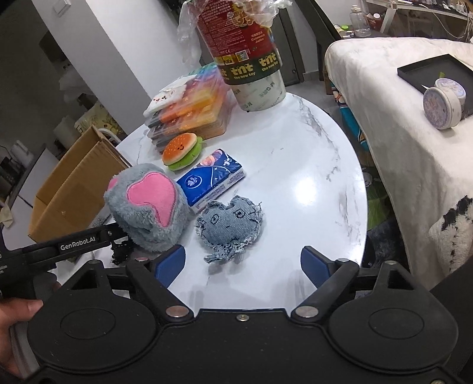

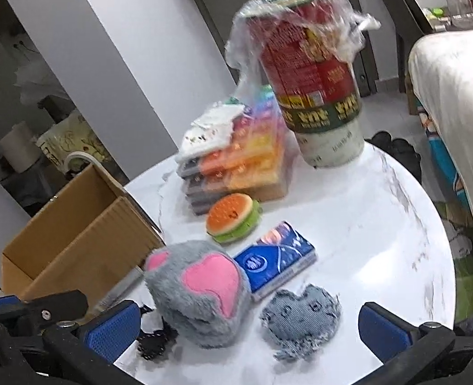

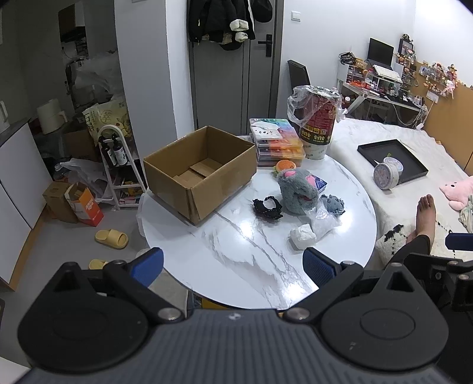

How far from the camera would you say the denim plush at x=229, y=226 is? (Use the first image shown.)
approximately 199 mm
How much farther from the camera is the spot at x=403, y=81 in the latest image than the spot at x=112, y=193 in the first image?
1388 mm
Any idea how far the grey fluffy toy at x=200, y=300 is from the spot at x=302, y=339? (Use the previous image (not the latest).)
approximately 88 mm
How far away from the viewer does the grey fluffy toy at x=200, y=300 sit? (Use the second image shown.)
approximately 252 mm
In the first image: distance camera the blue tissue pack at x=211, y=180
approximately 240 mm
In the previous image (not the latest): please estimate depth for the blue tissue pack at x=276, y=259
approximately 309 mm
